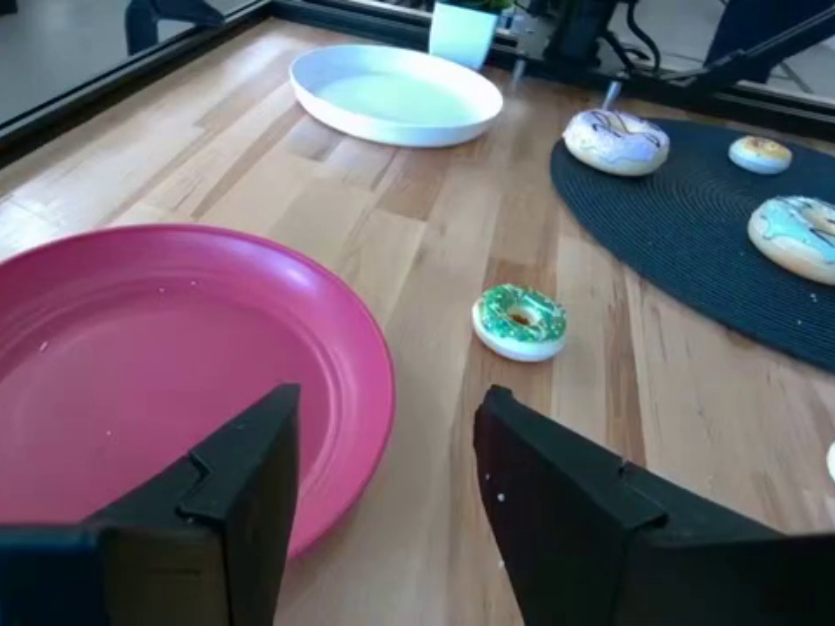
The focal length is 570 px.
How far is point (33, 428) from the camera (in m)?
0.224
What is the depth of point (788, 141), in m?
0.602
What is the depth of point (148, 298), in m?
0.288
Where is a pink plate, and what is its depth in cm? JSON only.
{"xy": [108, 345], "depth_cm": 26.3}
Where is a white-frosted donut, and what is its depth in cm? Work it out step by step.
Pixel: (614, 141)
Edges: (567, 126), (665, 159)
Size in the image = sqrt((665 - 567)^2 + (159 - 126)^2) = 103 px
True size ≈ 8.1 cm
Depth = focal length * true size / size in the image = 570 * 8.1 / 103 = 44.8 cm
